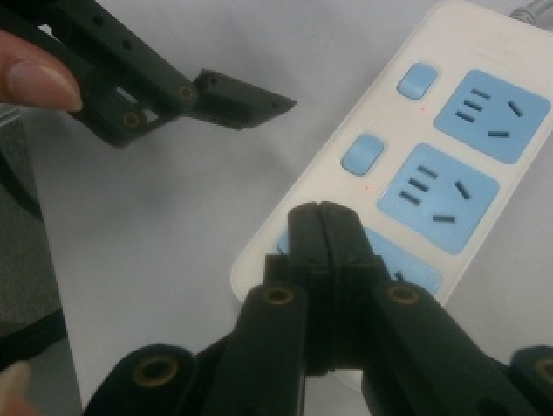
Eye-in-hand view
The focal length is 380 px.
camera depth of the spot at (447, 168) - 5.6 inches
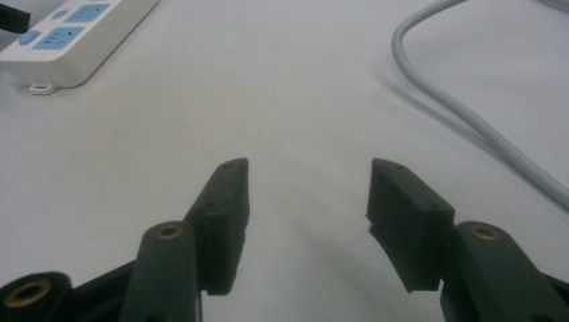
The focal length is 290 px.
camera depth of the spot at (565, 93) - 7.3 inches
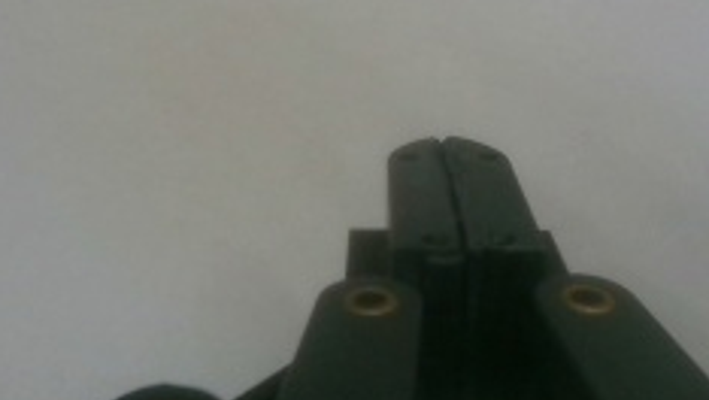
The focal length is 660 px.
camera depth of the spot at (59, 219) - 7.6 inches
